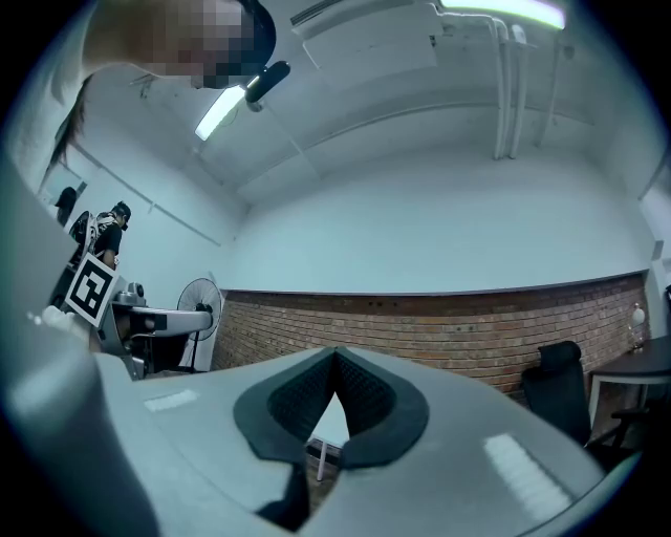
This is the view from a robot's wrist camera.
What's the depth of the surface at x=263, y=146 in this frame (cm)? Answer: About 186 cm
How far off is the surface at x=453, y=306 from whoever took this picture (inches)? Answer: About 38 in
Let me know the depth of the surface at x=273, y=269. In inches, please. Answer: About 71 in
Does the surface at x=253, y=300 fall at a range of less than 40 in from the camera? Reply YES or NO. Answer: NO
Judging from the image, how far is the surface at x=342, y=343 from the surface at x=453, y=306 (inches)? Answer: About 35 in
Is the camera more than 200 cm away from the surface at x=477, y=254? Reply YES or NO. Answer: NO
